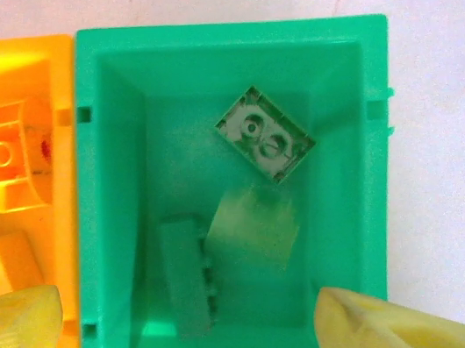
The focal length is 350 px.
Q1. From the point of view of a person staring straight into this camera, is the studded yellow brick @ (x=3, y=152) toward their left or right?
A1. right

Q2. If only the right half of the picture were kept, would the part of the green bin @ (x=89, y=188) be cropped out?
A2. yes

